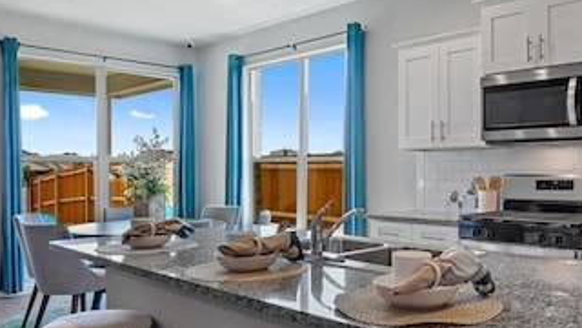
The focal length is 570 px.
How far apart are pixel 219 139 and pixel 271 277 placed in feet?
17.7

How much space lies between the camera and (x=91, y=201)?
679 cm

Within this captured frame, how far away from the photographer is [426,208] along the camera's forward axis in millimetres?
4546

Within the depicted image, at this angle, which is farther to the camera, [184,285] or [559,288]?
[184,285]

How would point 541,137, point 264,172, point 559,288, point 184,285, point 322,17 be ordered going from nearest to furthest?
point 559,288 → point 184,285 → point 541,137 → point 322,17 → point 264,172

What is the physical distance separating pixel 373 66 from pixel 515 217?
2142 mm

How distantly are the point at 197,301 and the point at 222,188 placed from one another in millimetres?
4874

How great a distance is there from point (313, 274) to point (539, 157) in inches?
102

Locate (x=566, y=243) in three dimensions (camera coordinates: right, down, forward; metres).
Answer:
(1.49, 0.43, 2.92)

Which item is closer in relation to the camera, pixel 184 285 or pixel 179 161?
pixel 184 285

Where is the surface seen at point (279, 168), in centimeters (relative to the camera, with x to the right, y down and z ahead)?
(-11, 5, 640)

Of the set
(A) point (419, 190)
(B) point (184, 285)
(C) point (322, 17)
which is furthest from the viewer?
(C) point (322, 17)

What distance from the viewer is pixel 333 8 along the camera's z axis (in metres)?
5.48

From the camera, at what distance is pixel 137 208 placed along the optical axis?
17.2ft

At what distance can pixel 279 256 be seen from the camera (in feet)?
6.69

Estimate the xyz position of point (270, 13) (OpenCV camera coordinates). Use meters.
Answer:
(-0.18, -1.49, 5.80)

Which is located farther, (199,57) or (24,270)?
(199,57)

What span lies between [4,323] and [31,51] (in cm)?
276

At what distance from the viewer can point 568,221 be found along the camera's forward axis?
311 cm

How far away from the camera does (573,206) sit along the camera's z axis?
3536 millimetres

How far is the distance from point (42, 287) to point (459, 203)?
3.04 meters

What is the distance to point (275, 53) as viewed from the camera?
6224 mm

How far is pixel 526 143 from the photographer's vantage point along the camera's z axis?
3.58 m
